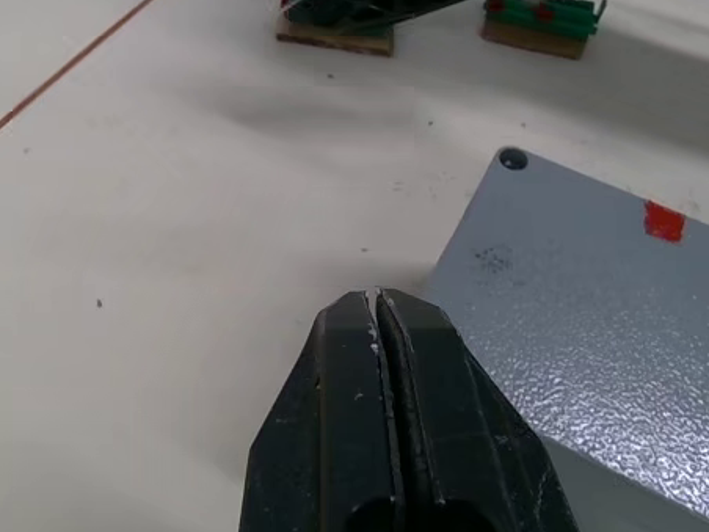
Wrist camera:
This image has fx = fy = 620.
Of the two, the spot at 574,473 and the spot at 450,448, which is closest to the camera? The spot at 450,448.
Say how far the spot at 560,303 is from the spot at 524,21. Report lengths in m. 0.17 m.
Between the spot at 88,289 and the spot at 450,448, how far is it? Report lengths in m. 0.16 m.
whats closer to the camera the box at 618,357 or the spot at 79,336 The box at 618,357.
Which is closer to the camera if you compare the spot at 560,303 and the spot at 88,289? The spot at 560,303.
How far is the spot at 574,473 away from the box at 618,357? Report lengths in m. 0.03 m.
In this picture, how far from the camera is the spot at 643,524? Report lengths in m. 0.13 m.
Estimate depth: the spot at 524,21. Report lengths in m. 0.27 m.
